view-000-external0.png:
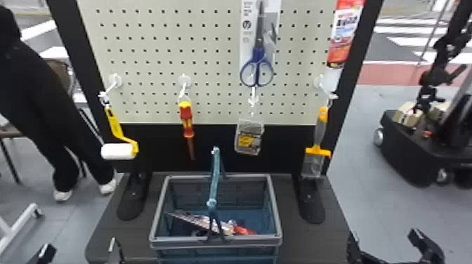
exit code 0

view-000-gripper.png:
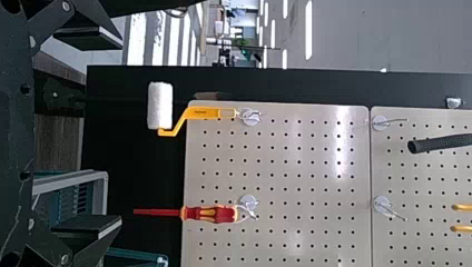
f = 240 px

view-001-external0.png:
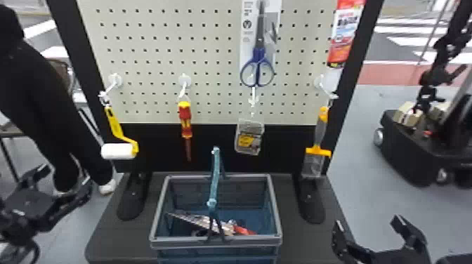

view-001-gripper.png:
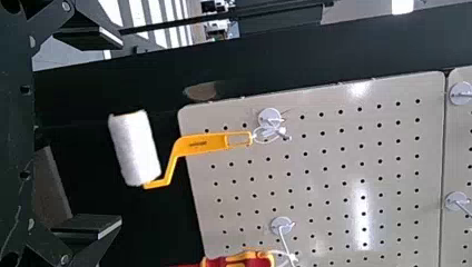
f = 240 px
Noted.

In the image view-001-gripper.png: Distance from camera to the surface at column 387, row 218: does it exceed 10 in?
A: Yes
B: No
A
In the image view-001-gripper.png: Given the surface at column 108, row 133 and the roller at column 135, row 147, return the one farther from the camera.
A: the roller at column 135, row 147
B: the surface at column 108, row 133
B
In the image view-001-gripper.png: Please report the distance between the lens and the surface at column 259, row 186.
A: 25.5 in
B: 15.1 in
B
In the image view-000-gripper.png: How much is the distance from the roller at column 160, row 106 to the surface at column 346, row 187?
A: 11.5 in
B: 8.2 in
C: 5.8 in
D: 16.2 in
D
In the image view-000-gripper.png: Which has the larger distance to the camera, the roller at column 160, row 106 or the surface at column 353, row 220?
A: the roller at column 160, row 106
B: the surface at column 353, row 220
B
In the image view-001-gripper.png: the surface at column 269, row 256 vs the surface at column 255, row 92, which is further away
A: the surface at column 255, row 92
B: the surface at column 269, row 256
A
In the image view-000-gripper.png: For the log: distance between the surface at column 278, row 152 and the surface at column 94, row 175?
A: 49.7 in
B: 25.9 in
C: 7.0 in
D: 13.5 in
D
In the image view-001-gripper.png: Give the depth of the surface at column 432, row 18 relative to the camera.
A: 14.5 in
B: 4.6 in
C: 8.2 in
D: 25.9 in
A
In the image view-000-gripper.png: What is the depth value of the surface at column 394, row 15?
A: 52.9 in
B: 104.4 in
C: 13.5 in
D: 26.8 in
B
